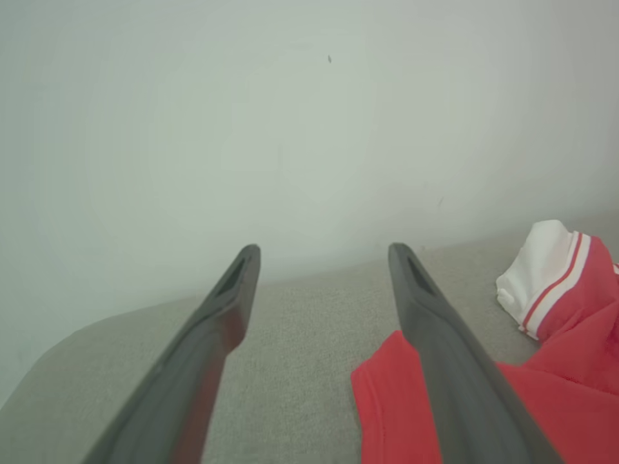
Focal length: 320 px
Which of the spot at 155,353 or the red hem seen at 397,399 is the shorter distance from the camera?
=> the red hem seen at 397,399
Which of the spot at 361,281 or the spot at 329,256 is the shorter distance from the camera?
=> the spot at 361,281
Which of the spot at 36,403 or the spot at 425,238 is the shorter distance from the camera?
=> the spot at 36,403
